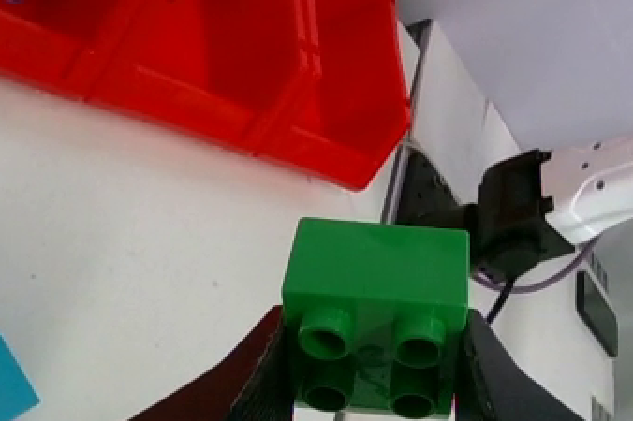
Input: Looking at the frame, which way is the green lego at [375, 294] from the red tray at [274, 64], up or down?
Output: Down
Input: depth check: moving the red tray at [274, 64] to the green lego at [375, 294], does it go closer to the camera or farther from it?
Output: Closer
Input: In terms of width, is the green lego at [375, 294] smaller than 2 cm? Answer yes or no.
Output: No
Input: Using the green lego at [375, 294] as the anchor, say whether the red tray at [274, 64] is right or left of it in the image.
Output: Left
